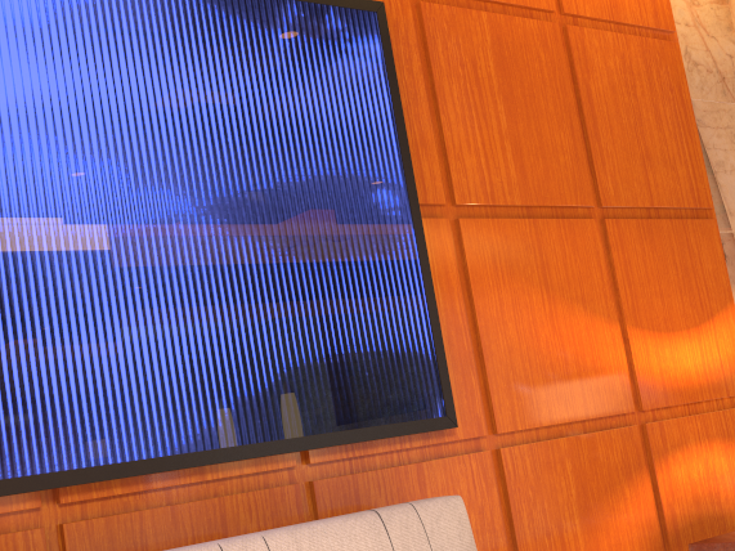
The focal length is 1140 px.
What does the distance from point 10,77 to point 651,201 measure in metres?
2.75

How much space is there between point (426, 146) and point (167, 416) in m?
1.45

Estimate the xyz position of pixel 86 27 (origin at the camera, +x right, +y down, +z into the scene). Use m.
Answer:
(-0.78, -0.69, 3.13)

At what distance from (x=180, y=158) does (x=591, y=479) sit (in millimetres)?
1921

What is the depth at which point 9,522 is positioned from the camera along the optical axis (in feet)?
9.04

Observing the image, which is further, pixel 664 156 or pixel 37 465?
pixel 664 156

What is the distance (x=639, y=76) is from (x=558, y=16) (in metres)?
0.48

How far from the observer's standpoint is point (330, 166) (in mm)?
3586

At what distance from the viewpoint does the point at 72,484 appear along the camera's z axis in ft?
9.18

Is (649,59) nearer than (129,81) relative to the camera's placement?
No

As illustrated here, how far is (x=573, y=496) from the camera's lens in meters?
4.04

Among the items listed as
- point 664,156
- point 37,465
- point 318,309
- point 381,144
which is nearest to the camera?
point 37,465

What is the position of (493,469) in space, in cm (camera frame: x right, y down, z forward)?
(42, 65, 385)

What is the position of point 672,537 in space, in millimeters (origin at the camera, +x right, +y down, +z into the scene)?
(1137, 980, 4338)

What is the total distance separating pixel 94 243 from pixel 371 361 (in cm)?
97

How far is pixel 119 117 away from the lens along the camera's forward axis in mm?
3128

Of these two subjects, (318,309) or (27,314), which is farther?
(318,309)

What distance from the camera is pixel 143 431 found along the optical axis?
297 cm

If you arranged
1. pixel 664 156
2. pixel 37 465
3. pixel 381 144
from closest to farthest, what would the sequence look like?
pixel 37 465
pixel 381 144
pixel 664 156

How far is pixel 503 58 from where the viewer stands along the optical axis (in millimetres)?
4329

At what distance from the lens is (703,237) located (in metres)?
4.90

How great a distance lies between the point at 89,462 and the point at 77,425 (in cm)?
10

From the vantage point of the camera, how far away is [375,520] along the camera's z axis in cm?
314
